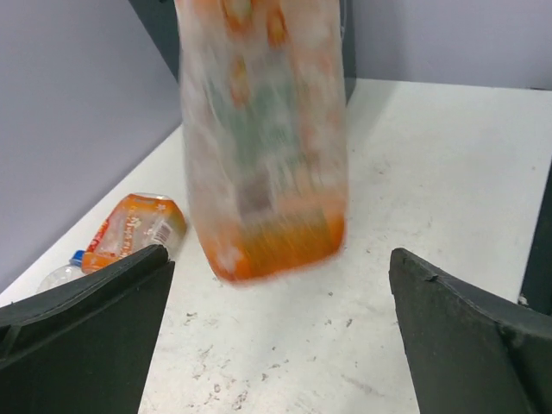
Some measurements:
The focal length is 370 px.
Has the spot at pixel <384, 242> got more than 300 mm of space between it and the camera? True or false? true
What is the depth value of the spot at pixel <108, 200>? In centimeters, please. around 72.1 cm
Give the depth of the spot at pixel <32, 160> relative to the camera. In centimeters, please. around 62.2 cm
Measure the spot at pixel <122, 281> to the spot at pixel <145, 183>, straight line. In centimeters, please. around 65.7 cm
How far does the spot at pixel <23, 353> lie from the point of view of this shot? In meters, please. around 0.069 m
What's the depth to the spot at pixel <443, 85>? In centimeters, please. around 68.5 cm
